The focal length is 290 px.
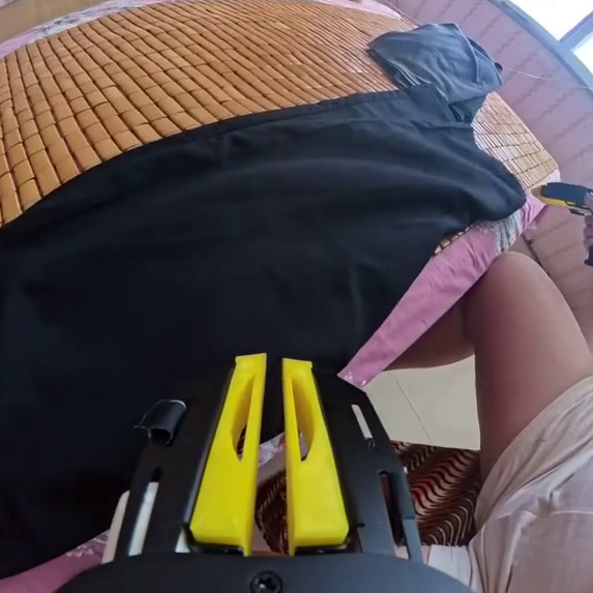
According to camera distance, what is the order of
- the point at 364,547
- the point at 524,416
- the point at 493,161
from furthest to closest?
the point at 493,161
the point at 524,416
the point at 364,547

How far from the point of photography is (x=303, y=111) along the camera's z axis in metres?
0.39

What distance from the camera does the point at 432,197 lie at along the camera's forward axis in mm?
371

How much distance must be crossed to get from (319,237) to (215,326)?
12.9 centimetres

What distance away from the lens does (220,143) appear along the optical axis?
313 mm

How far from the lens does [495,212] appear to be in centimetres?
44.6

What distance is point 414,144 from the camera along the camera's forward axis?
15.97 inches

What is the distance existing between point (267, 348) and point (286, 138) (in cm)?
26.0

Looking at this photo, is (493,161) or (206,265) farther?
(493,161)

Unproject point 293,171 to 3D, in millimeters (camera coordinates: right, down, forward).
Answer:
(-2, -130, 292)

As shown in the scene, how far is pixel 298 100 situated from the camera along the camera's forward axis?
41.0 cm

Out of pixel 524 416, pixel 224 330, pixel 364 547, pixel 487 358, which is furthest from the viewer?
pixel 487 358

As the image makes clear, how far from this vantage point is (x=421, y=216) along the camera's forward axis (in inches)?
13.75

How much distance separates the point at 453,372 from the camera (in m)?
1.03

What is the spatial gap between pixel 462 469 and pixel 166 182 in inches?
21.30

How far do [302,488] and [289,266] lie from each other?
20.0 centimetres

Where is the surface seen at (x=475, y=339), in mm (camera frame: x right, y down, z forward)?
(302, 61, 436)

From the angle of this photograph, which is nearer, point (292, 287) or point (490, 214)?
point (292, 287)

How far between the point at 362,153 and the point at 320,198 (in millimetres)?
114

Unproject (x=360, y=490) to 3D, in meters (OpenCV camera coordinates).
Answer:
(0.017, 0.048, 0.062)

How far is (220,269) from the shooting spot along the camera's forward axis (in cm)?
22.3

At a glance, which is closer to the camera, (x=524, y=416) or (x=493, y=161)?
(x=524, y=416)

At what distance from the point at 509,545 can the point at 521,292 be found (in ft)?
1.18
